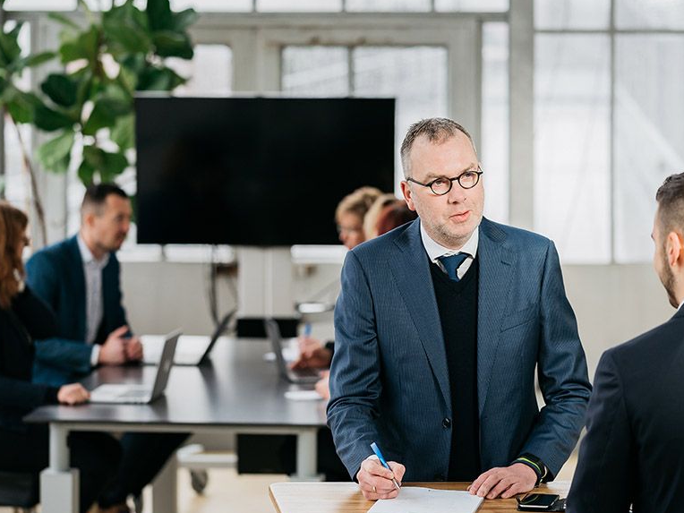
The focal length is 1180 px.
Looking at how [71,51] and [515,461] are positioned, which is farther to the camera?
[71,51]

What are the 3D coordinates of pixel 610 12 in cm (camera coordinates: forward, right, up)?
(695, 157, 143)

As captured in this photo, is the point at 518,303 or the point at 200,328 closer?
the point at 518,303

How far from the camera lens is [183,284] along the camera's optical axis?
275 inches

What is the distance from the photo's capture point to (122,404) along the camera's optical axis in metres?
4.11

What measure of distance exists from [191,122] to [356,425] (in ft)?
13.0

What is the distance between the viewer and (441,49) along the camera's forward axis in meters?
6.96

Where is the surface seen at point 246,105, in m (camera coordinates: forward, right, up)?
(6.24, -0.50, 0.80)

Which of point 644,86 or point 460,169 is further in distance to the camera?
point 644,86

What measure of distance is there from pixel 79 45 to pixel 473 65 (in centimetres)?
227

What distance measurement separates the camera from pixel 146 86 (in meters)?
6.21

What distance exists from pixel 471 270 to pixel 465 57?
4489mm

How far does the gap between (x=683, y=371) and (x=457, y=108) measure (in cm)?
516

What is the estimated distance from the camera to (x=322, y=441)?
14.5 feet

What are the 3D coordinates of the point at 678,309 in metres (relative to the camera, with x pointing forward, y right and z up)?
(1.93, 0.55, -0.09)

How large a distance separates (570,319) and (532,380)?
0.16 meters

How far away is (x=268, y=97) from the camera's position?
6214mm

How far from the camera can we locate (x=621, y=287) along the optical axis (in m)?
7.01

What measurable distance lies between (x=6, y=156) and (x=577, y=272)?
3459 millimetres

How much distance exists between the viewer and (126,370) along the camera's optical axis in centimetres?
485

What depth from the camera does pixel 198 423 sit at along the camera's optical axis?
3.81 m
